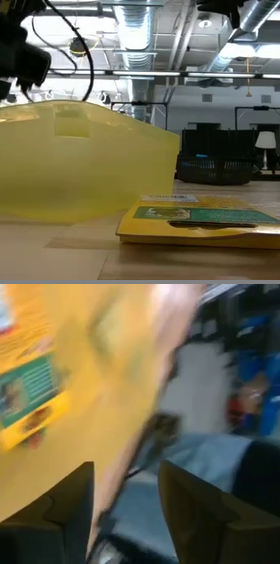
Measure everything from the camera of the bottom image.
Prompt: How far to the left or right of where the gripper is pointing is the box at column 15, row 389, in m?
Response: 0.076 m to the left

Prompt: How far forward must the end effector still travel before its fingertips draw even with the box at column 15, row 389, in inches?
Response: 3.3 in

